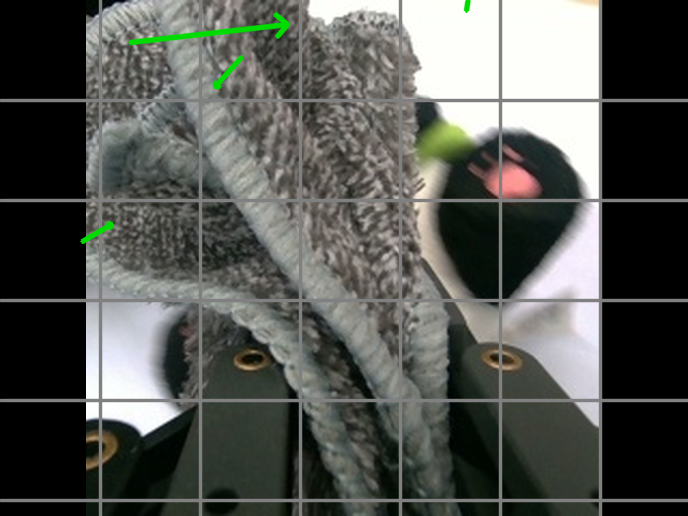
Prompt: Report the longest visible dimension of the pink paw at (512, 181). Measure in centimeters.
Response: I'd say 1.8 cm.

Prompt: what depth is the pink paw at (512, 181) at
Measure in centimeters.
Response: Its depth is about 16.3 cm.

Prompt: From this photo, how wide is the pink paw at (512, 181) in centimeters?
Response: It measures about 1.2 cm.

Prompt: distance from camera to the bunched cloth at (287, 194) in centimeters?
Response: The camera is 7.5 cm from the bunched cloth at (287, 194).

